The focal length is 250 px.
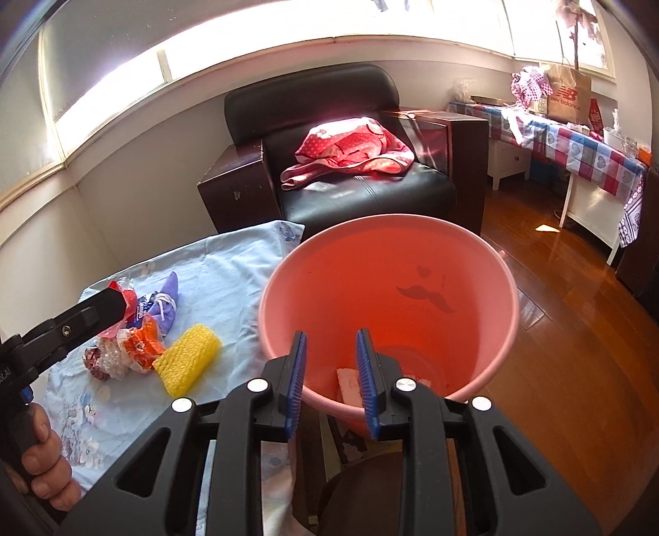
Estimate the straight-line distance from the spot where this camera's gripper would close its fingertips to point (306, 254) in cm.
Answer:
15.7

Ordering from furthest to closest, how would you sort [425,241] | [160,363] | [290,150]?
1. [290,150]
2. [425,241]
3. [160,363]

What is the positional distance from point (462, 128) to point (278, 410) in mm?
831

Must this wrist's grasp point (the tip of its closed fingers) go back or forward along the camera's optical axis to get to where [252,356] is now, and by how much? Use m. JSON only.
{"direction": "forward", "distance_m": 0.083}

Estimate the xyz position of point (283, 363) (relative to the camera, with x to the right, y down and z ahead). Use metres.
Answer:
(-0.018, 0.036, 0.094)

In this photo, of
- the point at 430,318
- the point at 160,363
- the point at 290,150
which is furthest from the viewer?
the point at 290,150

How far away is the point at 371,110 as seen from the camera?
981 mm

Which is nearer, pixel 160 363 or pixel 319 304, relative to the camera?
pixel 160 363

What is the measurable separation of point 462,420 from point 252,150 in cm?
84.8

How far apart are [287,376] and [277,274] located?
6.56 inches

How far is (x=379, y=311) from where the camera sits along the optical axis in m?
0.353

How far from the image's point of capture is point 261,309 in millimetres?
210

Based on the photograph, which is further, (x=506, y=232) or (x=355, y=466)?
(x=506, y=232)

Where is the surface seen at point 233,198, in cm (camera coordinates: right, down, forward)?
(-24.4, -18.4, 59.0)

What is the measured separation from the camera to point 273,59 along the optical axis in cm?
86.0

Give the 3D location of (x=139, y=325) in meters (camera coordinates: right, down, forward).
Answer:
(-0.247, 0.070, 0.254)

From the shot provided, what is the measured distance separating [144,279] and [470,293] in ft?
1.718

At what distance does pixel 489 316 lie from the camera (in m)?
0.205

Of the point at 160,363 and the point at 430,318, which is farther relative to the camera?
the point at 430,318

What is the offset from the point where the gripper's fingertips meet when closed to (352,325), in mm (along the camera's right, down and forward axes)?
(29, 37, 215)

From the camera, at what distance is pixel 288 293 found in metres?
0.253

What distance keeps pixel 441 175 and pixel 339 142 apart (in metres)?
0.372

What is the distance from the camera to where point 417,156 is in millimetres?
863

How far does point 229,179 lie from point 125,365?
0.486 m

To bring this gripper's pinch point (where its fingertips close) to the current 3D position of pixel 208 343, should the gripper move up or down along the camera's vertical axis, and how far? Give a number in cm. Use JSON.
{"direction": "down", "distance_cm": 3.4}

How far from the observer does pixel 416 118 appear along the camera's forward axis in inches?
29.38

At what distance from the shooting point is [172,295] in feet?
0.982
